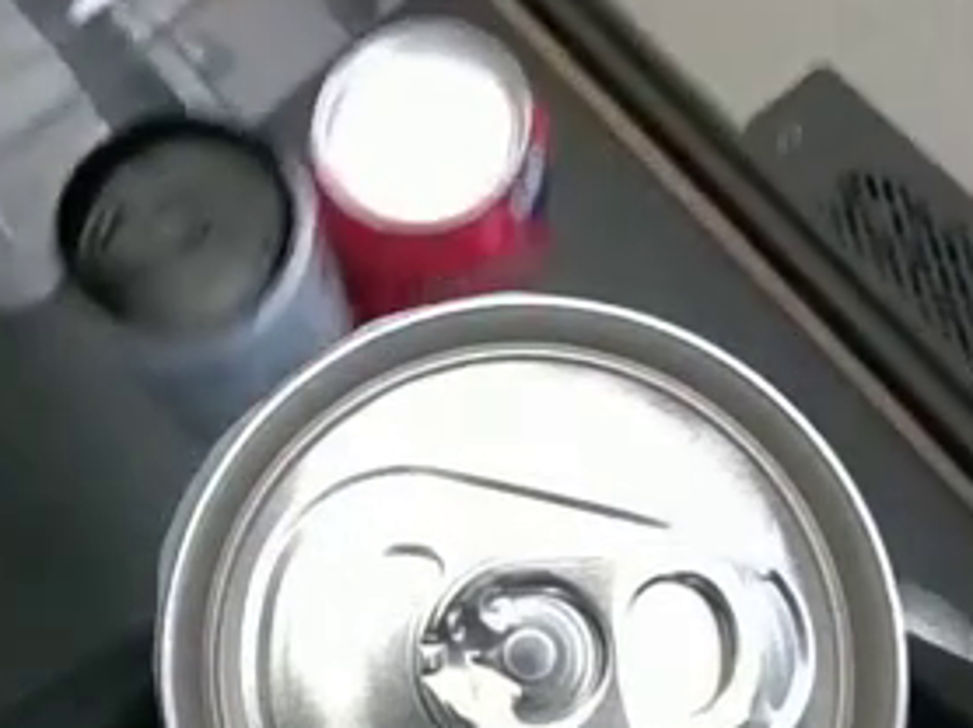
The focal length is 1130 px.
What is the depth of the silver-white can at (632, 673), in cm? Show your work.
Actual span ~ 5.6 cm
Edge pixels: (159, 673), (904, 673)
Apparent span = 904 - 159 = 745 px
Depth = focal length * actual span / apparent span = 1130 * 5.6 / 745 = 8.5 cm
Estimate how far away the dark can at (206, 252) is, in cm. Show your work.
Actual span ~ 5.2 cm
Edge pixels: (116, 324), (306, 174)
Apparent span = sqrt((306 - 116)**2 + (324 - 174)**2) = 242 px
Depth = focal length * actual span / apparent span = 1130 * 5.2 / 242 = 24.3 cm
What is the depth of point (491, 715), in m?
0.083
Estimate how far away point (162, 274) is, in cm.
24.3
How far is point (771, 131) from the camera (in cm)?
72.0
